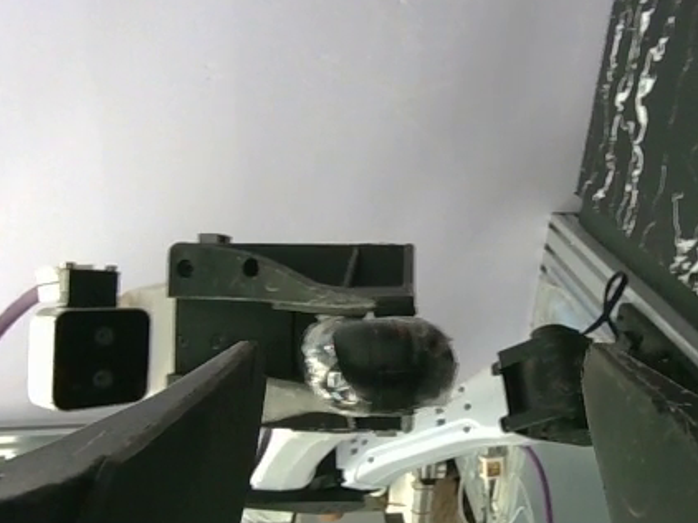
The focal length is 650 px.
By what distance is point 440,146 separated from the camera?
0.739m

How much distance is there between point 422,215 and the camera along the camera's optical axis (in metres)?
0.775

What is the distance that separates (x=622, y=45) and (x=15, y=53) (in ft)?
1.949

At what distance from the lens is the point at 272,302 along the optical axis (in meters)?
0.247

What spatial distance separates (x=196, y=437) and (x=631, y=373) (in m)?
0.075

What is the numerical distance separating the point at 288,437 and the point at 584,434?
0.732 ft

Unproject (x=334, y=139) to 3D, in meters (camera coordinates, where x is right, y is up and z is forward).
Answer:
(-0.014, 0.135, 0.728)

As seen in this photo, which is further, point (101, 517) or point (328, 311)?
point (328, 311)

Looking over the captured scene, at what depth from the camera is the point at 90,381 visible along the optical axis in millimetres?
280

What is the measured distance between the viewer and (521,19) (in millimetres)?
683

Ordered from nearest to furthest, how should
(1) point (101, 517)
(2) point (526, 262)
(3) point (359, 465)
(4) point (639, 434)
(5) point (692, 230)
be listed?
(1) point (101, 517), (4) point (639, 434), (5) point (692, 230), (3) point (359, 465), (2) point (526, 262)

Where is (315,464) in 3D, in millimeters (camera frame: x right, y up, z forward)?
(-27, -170, 550)

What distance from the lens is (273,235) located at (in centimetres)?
77.1

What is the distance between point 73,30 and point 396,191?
14.34 inches

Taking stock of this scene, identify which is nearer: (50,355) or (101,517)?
(101,517)

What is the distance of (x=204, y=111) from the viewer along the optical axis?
70.3 centimetres

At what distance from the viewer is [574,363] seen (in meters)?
0.478

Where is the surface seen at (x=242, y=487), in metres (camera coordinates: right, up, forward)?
(-0.021, -0.045, 0.132)

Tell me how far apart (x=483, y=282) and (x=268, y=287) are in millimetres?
611

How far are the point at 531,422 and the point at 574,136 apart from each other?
0.401 metres

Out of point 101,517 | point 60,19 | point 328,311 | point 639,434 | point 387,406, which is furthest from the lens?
point 60,19

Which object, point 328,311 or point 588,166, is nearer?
point 328,311

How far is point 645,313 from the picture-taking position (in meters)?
0.564
